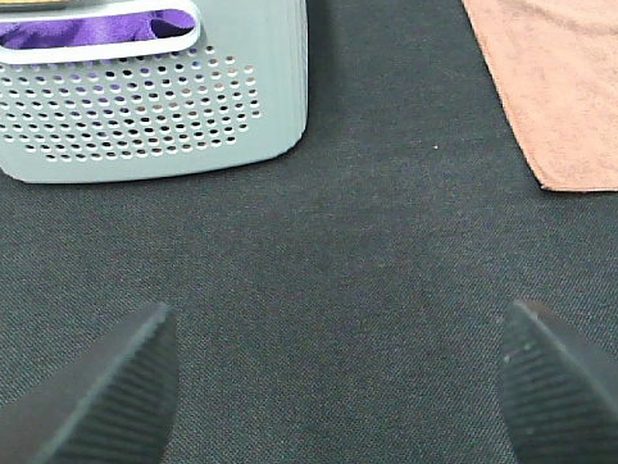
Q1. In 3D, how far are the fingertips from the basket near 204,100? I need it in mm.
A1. About 317 millimeters.

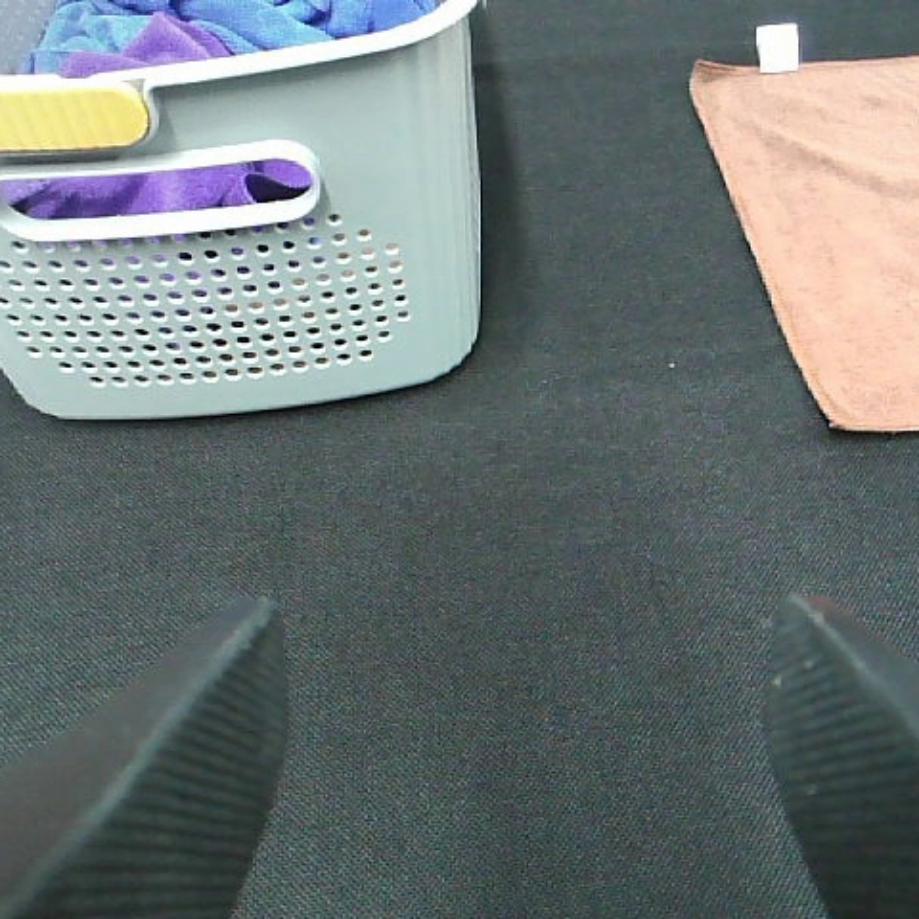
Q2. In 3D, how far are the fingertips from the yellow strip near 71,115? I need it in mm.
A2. About 285 millimeters.

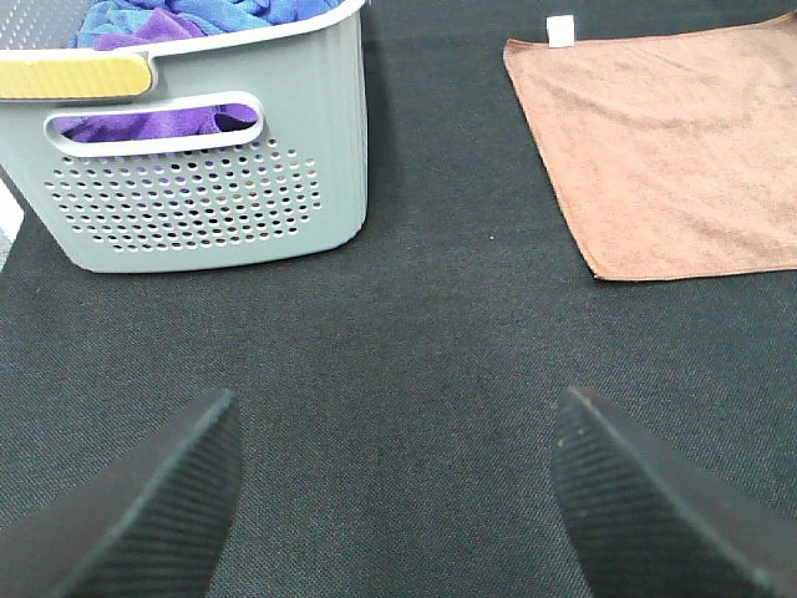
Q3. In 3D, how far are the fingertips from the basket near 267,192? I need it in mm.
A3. About 317 millimeters.

